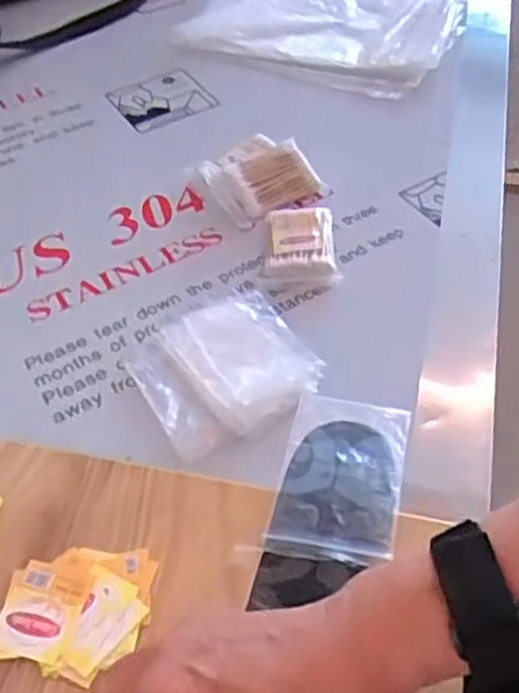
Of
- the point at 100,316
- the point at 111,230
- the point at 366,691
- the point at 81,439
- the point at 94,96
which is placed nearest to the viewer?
the point at 366,691

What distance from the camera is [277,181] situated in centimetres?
66.4

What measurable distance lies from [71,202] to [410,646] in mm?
509

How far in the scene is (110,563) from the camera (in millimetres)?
404

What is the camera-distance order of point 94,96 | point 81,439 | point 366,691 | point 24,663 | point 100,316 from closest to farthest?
point 366,691 → point 24,663 → point 81,439 → point 100,316 → point 94,96

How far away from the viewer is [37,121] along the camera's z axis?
781 mm

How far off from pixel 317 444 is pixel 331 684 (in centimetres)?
16.7

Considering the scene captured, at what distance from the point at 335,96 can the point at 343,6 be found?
200mm

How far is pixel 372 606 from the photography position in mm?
302

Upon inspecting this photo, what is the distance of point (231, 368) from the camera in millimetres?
540

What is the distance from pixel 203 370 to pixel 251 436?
62 millimetres

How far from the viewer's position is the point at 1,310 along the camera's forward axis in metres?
0.612

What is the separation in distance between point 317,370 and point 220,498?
0.142 m

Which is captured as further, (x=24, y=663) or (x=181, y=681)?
(x=24, y=663)

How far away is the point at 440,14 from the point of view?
860mm

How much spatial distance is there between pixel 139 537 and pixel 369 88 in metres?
0.557

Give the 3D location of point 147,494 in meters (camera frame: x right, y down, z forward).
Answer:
(-0.060, 0.079, 0.429)

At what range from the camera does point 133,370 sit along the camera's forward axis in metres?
0.560

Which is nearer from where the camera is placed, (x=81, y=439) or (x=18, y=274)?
(x=81, y=439)

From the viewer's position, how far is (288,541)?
1.318 ft

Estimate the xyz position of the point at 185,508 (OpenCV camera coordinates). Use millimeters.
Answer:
(-39, 86, 421)

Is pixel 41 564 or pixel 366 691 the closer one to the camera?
pixel 366 691

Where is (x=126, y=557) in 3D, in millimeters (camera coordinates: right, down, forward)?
(-67, 106, 406)
